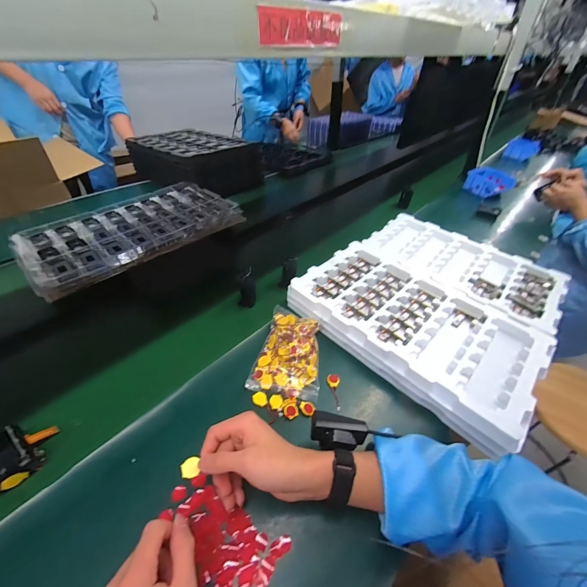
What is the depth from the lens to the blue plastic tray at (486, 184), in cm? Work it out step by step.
Opposite edges: (463, 183), (516, 183)
True size across the line of sight ≈ 21.0 cm
Size in pixels = 516 - 463 = 53 px
Focal length ≈ 280 px
Depth = focal length * true size / size in pixels = 280 * 21.0 / 53 = 110.9 cm
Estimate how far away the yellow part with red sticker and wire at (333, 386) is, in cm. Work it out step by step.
Opposite edges: (336, 374), (336, 412)
True size across the line of sight ≈ 6.2 cm
Size in pixels = 412 - 374 = 38 px
Depth = focal length * true size / size in pixels = 280 * 6.2 / 38 = 45.7 cm
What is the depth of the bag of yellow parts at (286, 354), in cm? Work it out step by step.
Opposite edges: (282, 307), (282, 396)
True size across the line of sight ≈ 15.7 cm
Size in pixels = 396 - 307 = 89 px
Depth = focal length * true size / size in pixels = 280 * 15.7 / 89 = 49.4 cm
